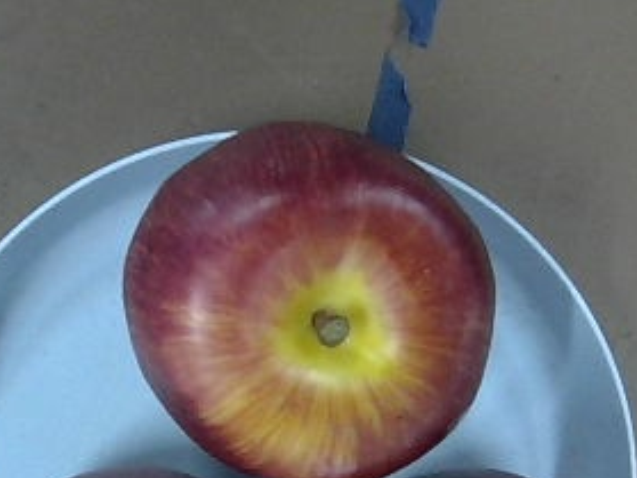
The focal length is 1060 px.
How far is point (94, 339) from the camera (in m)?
0.269
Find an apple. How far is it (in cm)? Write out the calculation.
Position in the image: (309, 282)
Opposite edges: (177, 172), (442, 437)
Span in pixels = √((442 − 177)² + (437 − 172)²) = 375 px
Actual span ≈ 7.6 cm
Depth = focal length × actual span ÷ span in pixels = 1060 × 7.6 ÷ 375 = 21.5 cm
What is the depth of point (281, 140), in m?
0.211
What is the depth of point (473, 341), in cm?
21.1
